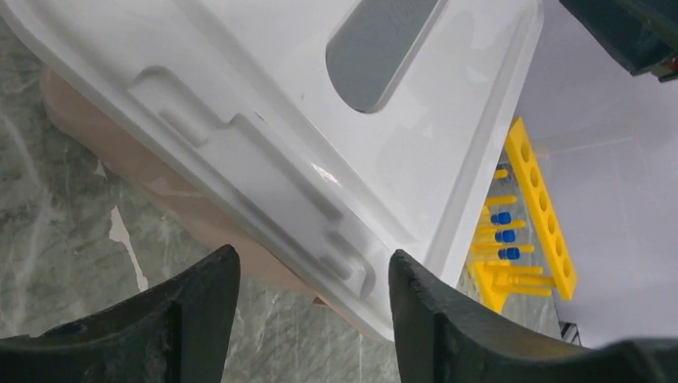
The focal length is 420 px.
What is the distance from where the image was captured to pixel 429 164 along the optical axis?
209 millimetres

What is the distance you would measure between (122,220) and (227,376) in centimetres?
12.9

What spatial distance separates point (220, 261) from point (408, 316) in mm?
56

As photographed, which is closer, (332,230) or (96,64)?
(96,64)

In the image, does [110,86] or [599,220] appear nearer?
[110,86]

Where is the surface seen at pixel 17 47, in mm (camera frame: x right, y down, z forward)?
(-174, -78, 225)

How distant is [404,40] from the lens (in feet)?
0.675

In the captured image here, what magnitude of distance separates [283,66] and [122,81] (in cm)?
5.5

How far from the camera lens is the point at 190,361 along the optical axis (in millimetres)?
95

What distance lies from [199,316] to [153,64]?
7.1cm

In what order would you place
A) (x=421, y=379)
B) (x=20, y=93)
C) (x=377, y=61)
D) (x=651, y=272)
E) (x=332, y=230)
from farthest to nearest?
(x=651, y=272), (x=20, y=93), (x=377, y=61), (x=332, y=230), (x=421, y=379)

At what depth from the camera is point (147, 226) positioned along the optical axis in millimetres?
262

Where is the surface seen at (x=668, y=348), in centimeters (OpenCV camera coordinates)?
(2.6, 1.3, 3.3)

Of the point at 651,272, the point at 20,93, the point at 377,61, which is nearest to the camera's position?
the point at 377,61

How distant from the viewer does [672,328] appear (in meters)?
0.655

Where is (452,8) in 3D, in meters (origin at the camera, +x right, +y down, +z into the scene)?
(0.063, -0.102, 0.239)

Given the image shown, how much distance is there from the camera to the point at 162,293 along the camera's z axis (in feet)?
0.316

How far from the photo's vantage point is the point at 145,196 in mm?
259

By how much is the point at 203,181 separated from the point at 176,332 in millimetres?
57

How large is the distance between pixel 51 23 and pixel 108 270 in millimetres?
174

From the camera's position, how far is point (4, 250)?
21.0 cm

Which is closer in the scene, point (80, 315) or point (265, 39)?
point (265, 39)

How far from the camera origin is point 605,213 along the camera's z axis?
0.674 m
